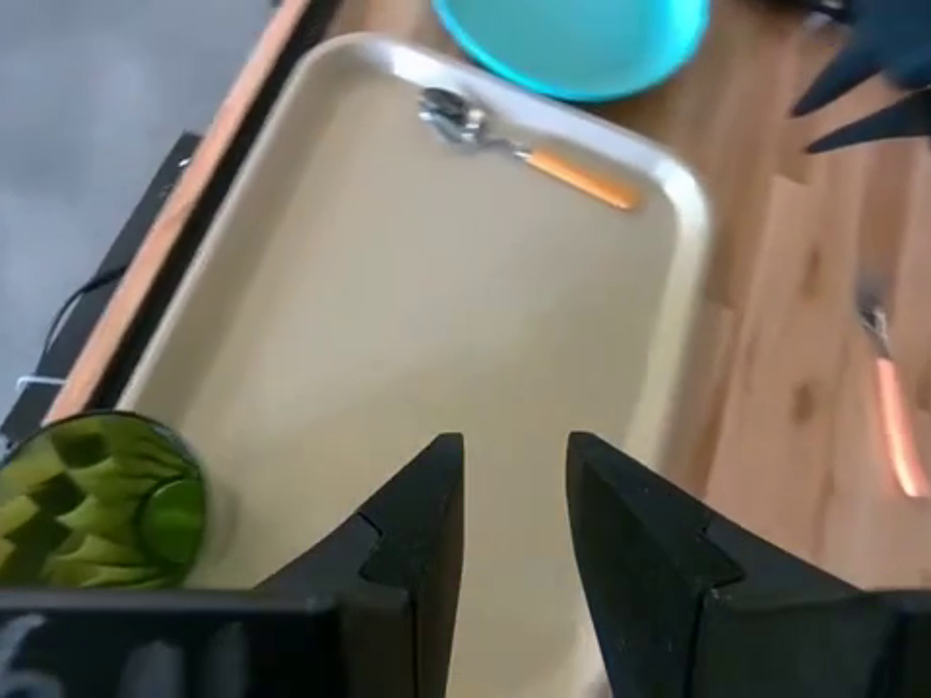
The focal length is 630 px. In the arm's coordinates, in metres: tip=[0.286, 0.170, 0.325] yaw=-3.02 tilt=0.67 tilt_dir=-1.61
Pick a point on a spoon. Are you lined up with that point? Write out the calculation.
Spoon: at (458, 119)
Going straight down, the gripper lands at: (422, 531)
Offset right in the image ≈ 0.020 m
Offset up in the image ≈ 0.313 m
Image right, in the arm's axes = (cos(yaw), sin(yaw)) = (cos(-3.02), sin(-3.02)) = (-0.993, -0.121)
Image up, in the arm's axes = (-sin(yaw), cos(yaw)) = (0.121, -0.993)
Move = offset right × image right + offset up × image up = 0.020 × (-0.993, -0.121) + 0.313 × (0.121, -0.993) = (0.018, -0.313) m
New position = tip + move = (0.286, 0.170) + (0.018, -0.313) = (0.304, -0.143) m
Distance to move = √(0.018² + (-0.313)²) = 0.314 m
Lined up (within 0.02 m)? 0.314 ≥ 0.02, so no
